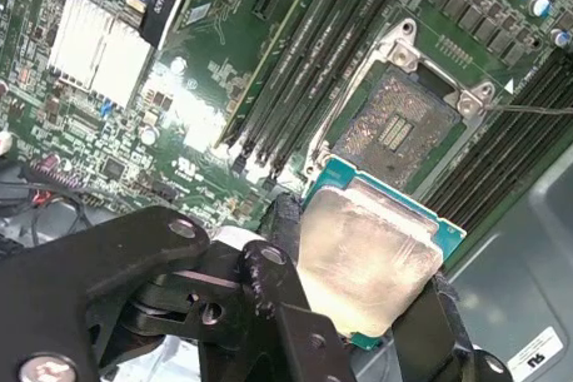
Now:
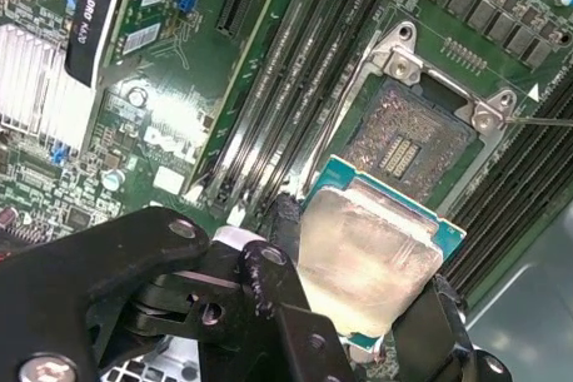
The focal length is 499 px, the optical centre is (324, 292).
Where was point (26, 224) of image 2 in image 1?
[66, 171]
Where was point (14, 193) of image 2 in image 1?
[59, 141]
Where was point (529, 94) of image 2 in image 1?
[506, 87]
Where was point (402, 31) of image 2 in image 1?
[404, 27]
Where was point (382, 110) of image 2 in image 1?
[384, 92]
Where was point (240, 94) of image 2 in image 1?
[269, 68]
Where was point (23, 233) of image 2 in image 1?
[62, 178]
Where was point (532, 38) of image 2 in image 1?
[510, 40]
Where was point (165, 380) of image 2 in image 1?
hidden
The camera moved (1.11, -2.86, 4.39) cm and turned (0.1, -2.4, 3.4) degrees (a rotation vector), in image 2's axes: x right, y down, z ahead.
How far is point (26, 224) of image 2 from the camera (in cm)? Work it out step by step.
In image 1: (66, 171)
Lens distortion: small
Corrected for the turn = (66, 171) rotated by (-0.1, 2.4, -3.4) degrees = (86, 189)
Shift in x = 86 - 26 = 60 px
Pixels from centre = 86 - 324 = -238 px
Depth = (focal length * move right - pixels from centre * move ahead) / shift = (499 * 1.11 - (-238) * 4.39) / 60 = (553.89 - (-1044.82)) / 60 = 1598.71 / 60 = 26.6 cm
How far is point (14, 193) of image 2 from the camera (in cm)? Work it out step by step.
In image 1: (59, 141)
Lens distortion: small
Corrected for the turn = (59, 141) rotated by (-0.1, 2.4, -3.4) degrees = (77, 160)
Shift in x = 77 - 14 = 63 px
Pixels from centre = 77 - 324 = -247 px
Depth = (focal length * move right - pixels from centre * move ahead) / shift = (499 * 1.11 - (-247) * 4.39) / 63 = (553.89 - (-1084.33)) / 63 = 1638.22 / 63 = 26.0 cm
